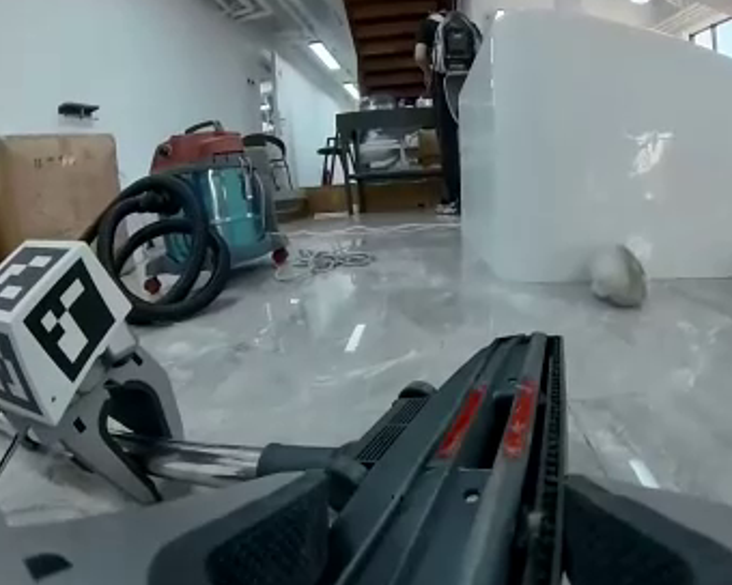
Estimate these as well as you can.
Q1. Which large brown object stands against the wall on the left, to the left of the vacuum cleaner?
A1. A cardboard-coloured box

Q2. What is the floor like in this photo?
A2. The floor is grey, smooth and shiny, with reflections on it.

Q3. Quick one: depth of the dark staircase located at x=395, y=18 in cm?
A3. 343.9

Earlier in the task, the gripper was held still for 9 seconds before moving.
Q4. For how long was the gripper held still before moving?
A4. It was held still for 9 seconds.

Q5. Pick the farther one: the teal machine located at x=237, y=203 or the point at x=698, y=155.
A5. teal machine located at x=237, y=203

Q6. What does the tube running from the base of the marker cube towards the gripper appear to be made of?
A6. It appears to be made of shiny metal.

